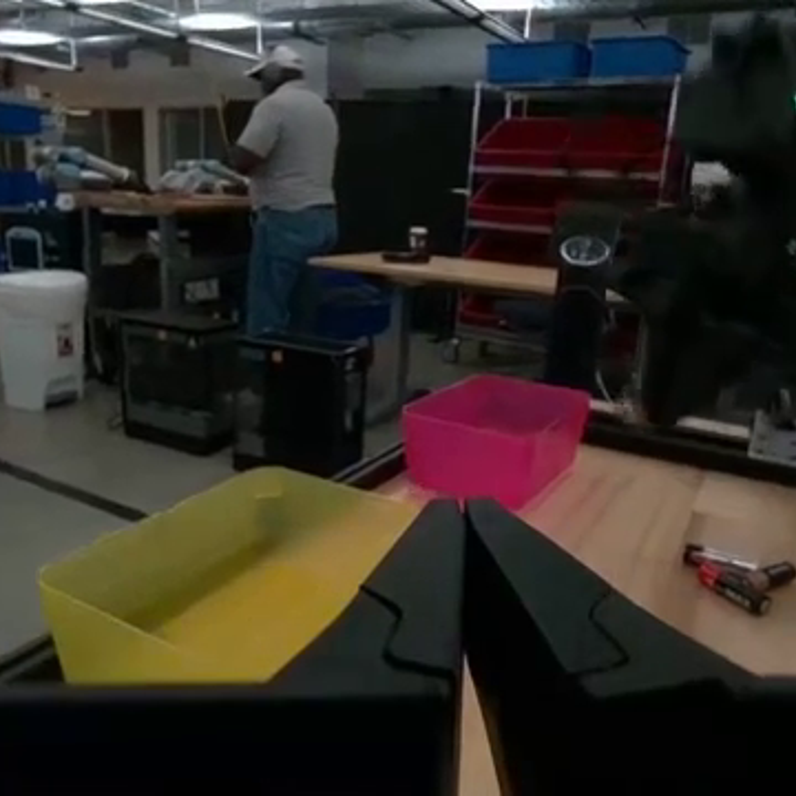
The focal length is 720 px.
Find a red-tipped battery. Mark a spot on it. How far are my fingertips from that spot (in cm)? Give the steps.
Where the fingertips would meet: at (464, 530), depth ≈ 11.0 cm
Red-tipped battery: at (726, 582), depth ≈ 48.0 cm
Ahead = object depth − fingertip depth = 48.0 − 11.0 = 37.0 cm
Right of the fingertips ≈ 21.1 cm
Down from the fingertips ≈ 10.1 cm
Total distance = √(ahead² + right² + down²) = √(37.0² + 21.1² + 10.1²) = 43.8 cm
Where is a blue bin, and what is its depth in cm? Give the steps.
Location: (533, 63)
Edges: (487, 63), (589, 63)
Span in pixels = 589 − 487 = 102 px
True span ≈ 53.1 cm
Distance = focal length × true span / span in pixels = 720 × 53.1 / 102 = 374.8 cm
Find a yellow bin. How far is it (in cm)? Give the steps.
Location: (200, 595)
Edges: (62, 665), (410, 505)
Span in pixels = √((410 − 62)² + (665 − 505)²) = 383 px
True span ≈ 21.3 cm
Distance = focal length × true span / span in pixels = 720 × 21.3 / 383 = 40.0 cm
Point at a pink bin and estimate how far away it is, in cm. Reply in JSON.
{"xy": [494, 410], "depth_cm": 75.8}
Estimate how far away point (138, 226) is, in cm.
370.0
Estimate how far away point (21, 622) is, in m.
1.762
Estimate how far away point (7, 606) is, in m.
1.821
